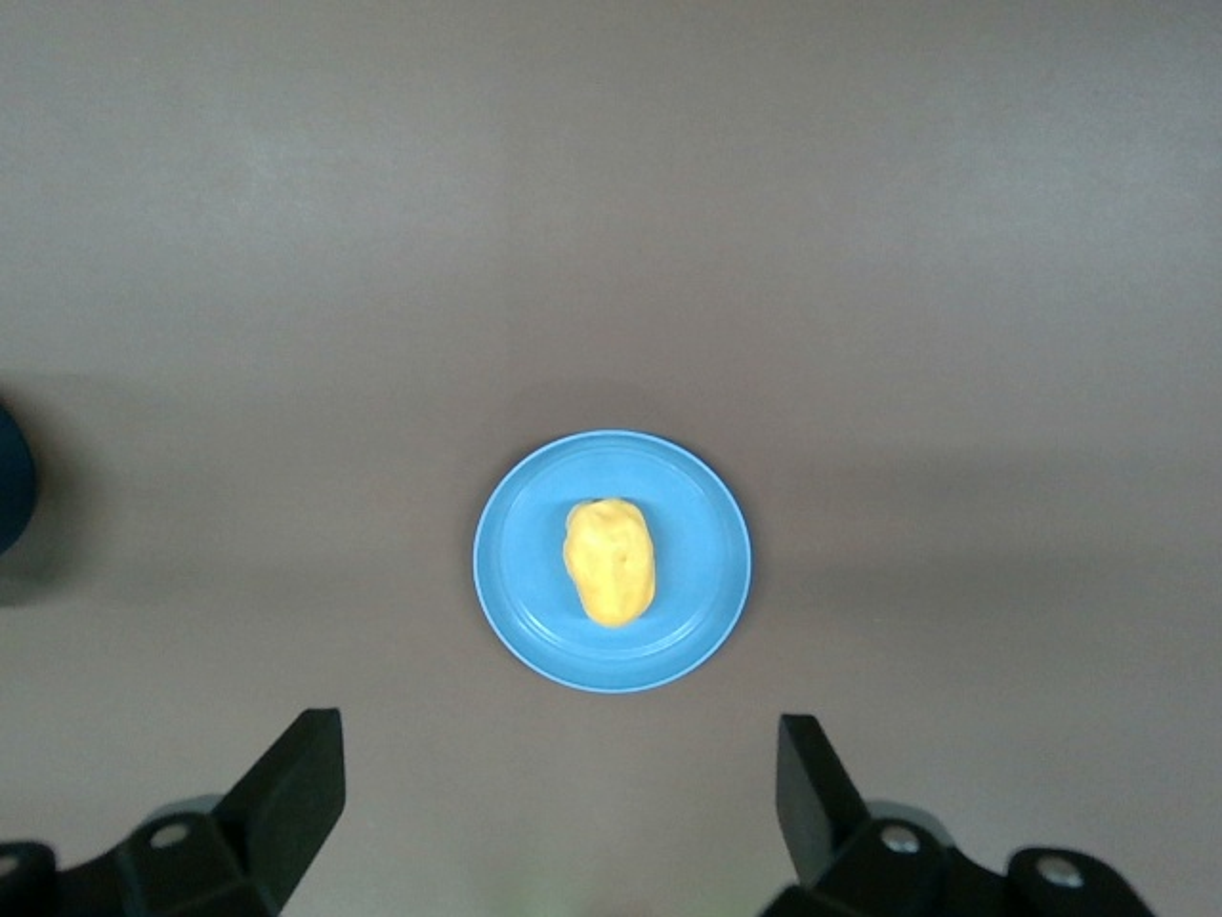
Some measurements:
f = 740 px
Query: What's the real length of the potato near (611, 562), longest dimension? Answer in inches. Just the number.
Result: 3.4
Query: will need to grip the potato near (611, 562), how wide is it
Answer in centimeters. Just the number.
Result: 5.9
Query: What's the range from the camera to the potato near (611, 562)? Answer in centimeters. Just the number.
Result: 49.3
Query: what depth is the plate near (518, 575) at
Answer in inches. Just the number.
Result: 21.5
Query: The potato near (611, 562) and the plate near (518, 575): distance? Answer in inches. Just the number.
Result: 3.5
